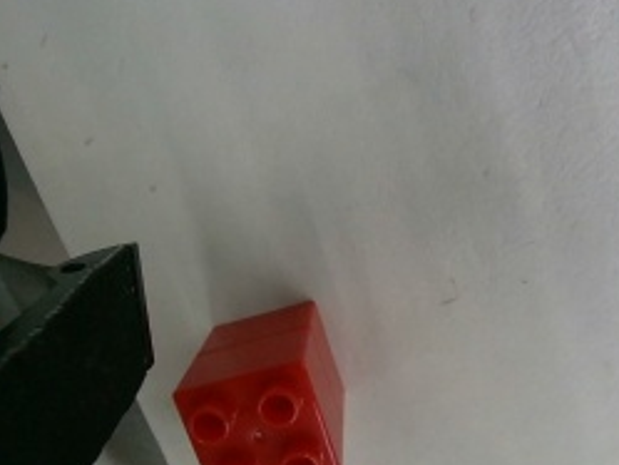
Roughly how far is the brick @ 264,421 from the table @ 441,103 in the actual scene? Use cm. 9.0 cm.
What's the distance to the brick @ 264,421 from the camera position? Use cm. 11.7 cm.
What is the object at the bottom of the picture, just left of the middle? A red toy building brick
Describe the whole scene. A red toy building brick with round studs sits on a pale, mostly bare surface with a few small marks. A dark gripper finger reaches in from the left side. The brick is partly cut off by the bottom of the picture.
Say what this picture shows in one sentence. It shows a red studded toy brick on a whitish surface, next to a dark gripper finger.
